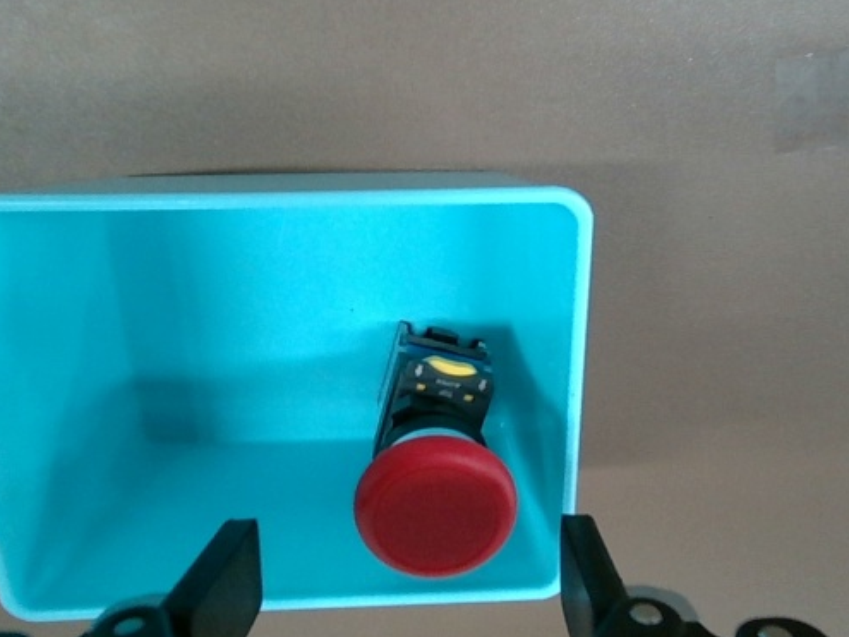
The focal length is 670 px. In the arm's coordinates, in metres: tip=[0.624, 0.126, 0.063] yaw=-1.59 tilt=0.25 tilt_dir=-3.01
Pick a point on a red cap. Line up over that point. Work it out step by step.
Red cap: at (434, 495)
Where the gripper would land: (411, 544)
Error right in the picture ≈ 0.006 m
Error up in the picture ≈ 0.020 m
Picture right, in the arm's axes = (cos(yaw), sin(yaw)) = (cos(-1.59), sin(-1.59)) = (-0.019, -1.000)
Picture up, in the arm's axes = (-sin(yaw), cos(yaw)) = (1.000, -0.019)
Move = error right · picture right + error up · picture up = 0.006 · (-0.019, -1.000) + 0.020 · (1.000, -0.019) = (0.020, -0.006) m
Target = tip + move = (0.624, 0.126) + (0.020, -0.006) = (0.644, 0.120) m
Distance to move = √(0.020² + (-0.006)²) = 0.021 m
Lined up before moving (within 0.02 m)? 0.021 ≥ 0.02, so no
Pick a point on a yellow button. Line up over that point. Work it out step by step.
Yellow button: at (450, 366)
Where the gripper would land: (411, 544)
Error right in the picture ≈ 0.011 m
Error up in the picture ≈ 0.034 m
Picture right, in the arm's axes = (cos(yaw), sin(yaw)) = (cos(-1.59), sin(-1.59)) = (-0.019, -1.000)
Picture up, in the arm's axes = (-sin(yaw), cos(yaw)) = (1.000, -0.019)
Move = error right · picture right + error up · picture up = 0.011 · (-0.019, -1.000) + 0.034 · (1.000, -0.019) = (0.034, -0.012) m
Target = tip + move = (0.624, 0.126) + (0.034, -0.012) = (0.658, 0.114) m
Distance to move = √(0.034² + (-0.012)²) = 0.036 m
Lined up before moving (within 0.02 m)? 0.036 ≥ 0.02, so no
